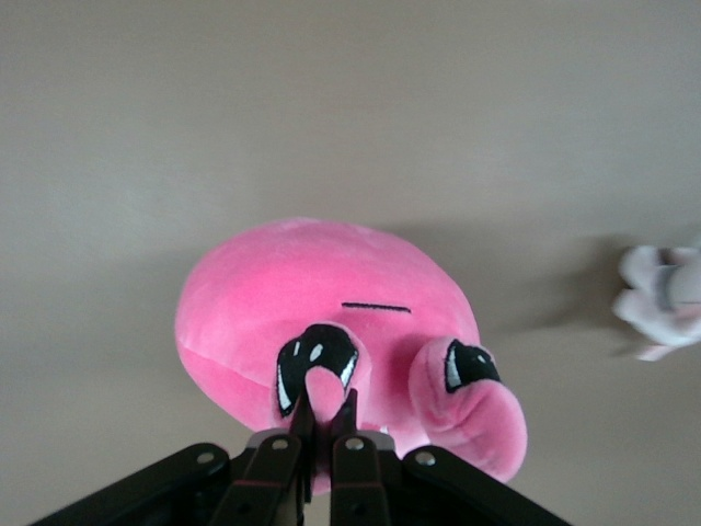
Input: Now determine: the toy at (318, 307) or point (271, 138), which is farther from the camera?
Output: Point (271, 138).
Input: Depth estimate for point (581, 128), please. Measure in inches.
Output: 19.7 inches.
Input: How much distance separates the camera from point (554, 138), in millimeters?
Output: 499 millimeters.
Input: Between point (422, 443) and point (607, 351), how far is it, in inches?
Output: 18.3 inches.
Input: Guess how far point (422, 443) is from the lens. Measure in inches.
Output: 7.2 inches.
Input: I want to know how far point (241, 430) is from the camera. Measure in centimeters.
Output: 51.1 centimeters.
